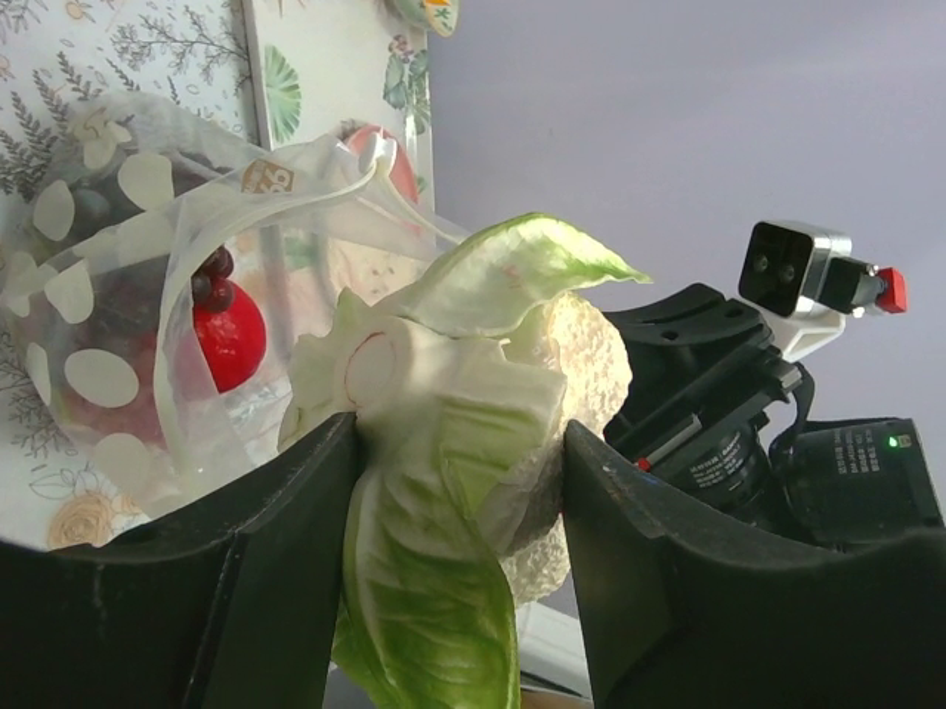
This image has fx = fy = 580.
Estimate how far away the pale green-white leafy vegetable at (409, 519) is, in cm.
14.2
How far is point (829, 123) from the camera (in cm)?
63.5
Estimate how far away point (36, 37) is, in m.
0.294
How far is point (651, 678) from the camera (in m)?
0.077
